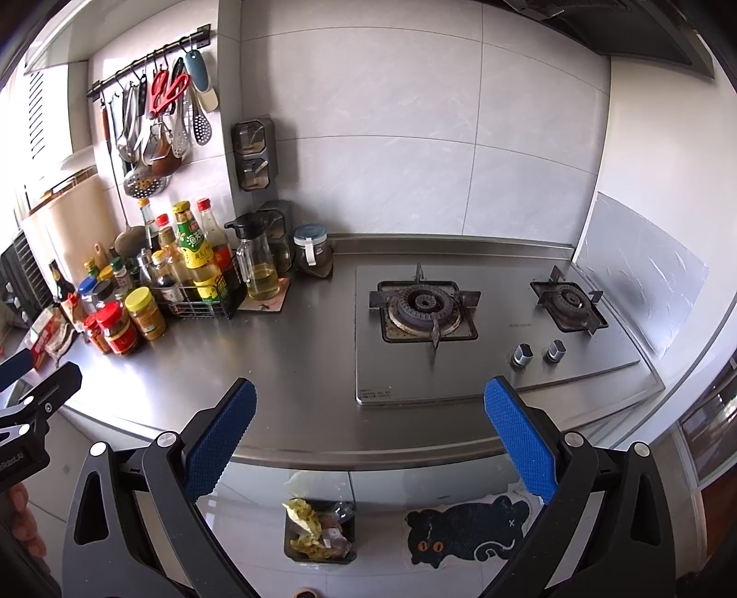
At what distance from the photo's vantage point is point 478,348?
515 mm

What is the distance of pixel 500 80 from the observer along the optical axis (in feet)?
1.627

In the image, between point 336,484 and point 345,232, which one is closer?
point 336,484

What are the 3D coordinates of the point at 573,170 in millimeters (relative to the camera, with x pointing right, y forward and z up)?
(647, 643, 413)

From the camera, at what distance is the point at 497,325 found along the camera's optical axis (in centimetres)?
56.3

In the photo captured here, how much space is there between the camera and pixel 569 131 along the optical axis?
22.13 inches

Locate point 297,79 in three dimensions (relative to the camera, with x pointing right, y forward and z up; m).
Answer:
(-0.167, 0.504, 0.529)

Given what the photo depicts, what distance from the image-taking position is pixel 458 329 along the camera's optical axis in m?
0.557

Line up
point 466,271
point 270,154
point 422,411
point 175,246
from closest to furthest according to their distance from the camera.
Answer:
point 422,411 < point 175,246 < point 270,154 < point 466,271

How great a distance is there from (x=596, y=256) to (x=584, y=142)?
37.2cm

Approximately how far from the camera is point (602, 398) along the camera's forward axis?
1.324ft

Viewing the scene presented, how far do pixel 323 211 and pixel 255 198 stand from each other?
193 mm

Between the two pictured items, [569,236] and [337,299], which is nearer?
[337,299]

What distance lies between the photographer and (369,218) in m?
0.762

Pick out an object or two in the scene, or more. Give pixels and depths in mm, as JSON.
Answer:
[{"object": "black cat mat", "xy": [465, 529], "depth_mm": 803}, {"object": "gas hob", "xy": [461, 331], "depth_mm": 552}]

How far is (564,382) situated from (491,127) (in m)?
0.637

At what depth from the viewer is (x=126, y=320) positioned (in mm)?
462

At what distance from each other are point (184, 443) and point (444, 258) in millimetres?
794
